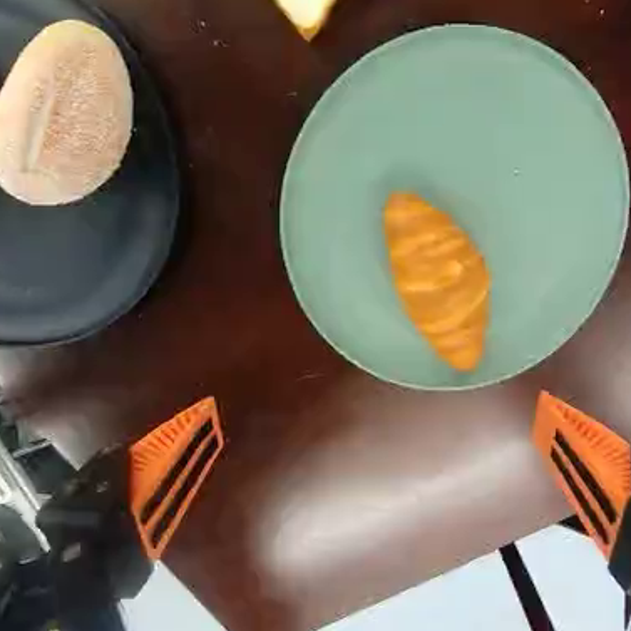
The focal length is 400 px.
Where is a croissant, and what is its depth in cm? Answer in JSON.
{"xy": [437, 280], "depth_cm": 27.7}
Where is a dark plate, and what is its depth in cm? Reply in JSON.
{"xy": [44, 288], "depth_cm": 29.7}
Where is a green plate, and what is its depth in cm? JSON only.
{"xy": [546, 164], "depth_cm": 29.1}
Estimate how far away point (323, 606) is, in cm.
41.4
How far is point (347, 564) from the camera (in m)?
0.400
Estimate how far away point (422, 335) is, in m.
0.306
